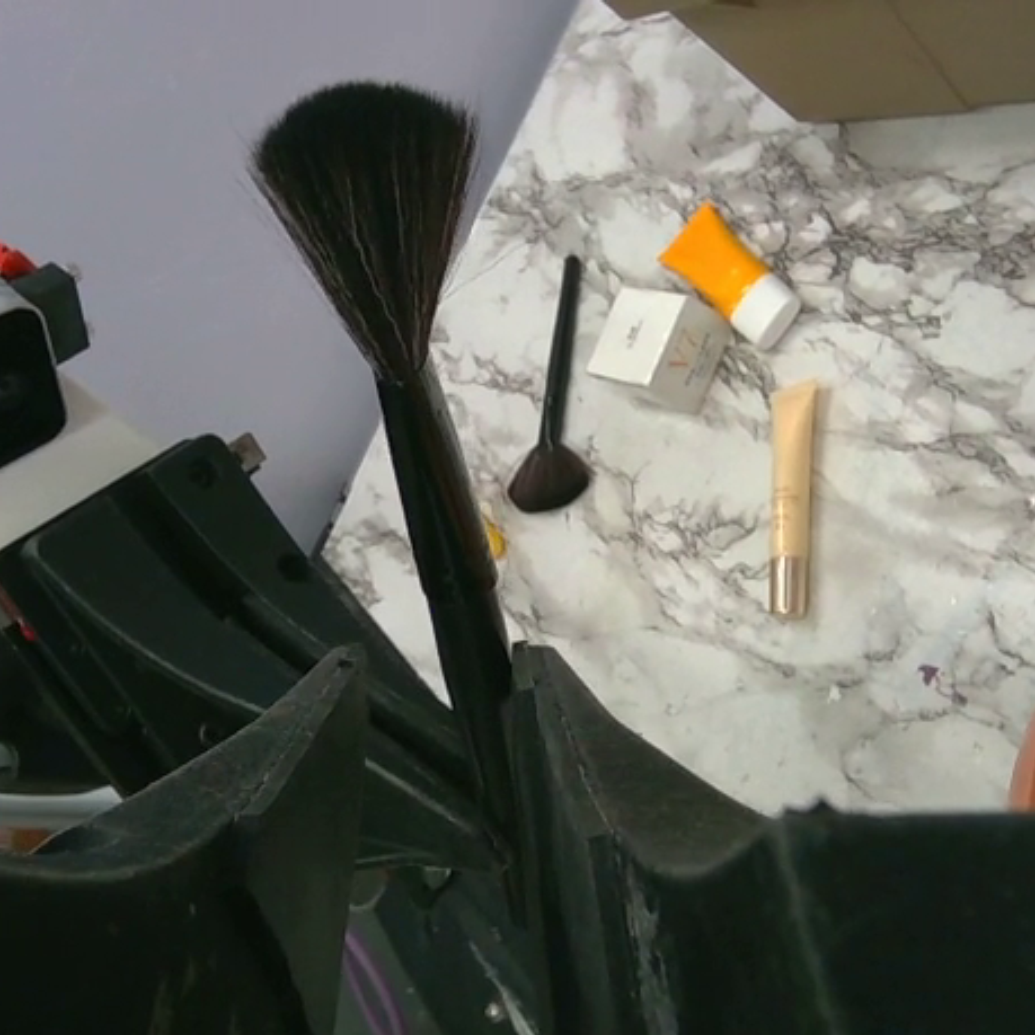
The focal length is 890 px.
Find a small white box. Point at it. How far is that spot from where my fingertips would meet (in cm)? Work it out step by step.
Where the fingertips would meet: at (443, 663), depth ~ 14.9 cm
Small white box: at (664, 339), depth ~ 49.8 cm
Forward = object depth - fingertip depth = 49.8 - 14.9 = 34.9 cm
Right of the fingertips ~ 11.1 cm
Down from the fingertips ~ -13.7 cm
Distance = sqrt(forward**2 + right**2 + down**2) = sqrt(34.9**2 + 11.1**2 + (-13.7)**2) = 39.1 cm
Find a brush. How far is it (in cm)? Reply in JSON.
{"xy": [553, 474], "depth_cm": 59.7}
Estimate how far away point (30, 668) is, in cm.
21.0
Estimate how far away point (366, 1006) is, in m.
0.63
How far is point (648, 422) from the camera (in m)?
0.56
